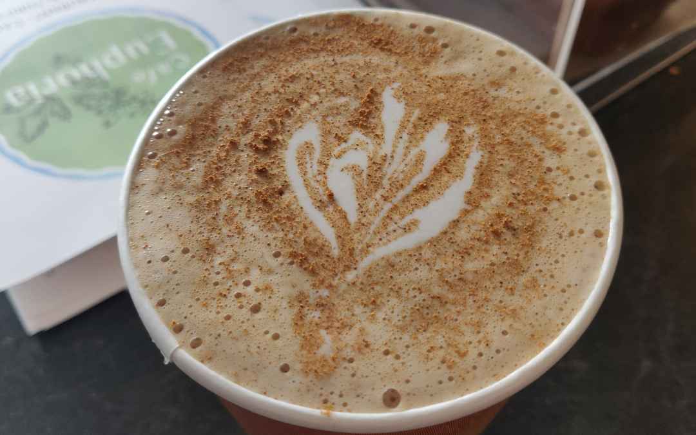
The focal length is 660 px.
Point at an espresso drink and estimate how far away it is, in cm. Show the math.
Pixel: (367, 213)
Edge pixels: (127, 223), (608, 199)
Size in the image = √((608 - 127)² + (223 - 199)²) = 482 px
Real size ≈ 8.2 cm
Distance from the camera = focal length · real size / size in the image = 660 · 8.2 / 482 = 11.2 cm
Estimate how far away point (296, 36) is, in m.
0.134
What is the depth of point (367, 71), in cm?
12.9
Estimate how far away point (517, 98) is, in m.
0.123
